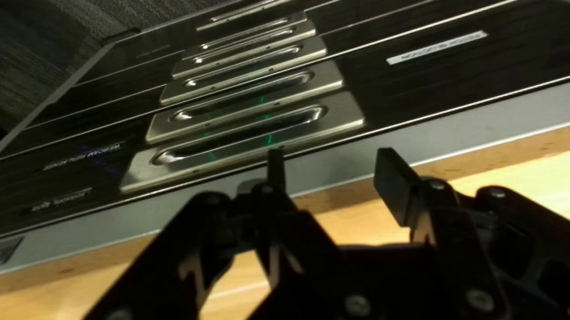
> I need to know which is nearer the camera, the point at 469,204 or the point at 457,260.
That would be the point at 457,260.
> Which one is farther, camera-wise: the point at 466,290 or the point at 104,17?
The point at 104,17.
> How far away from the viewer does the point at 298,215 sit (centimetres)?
It's 10.0 cm away.
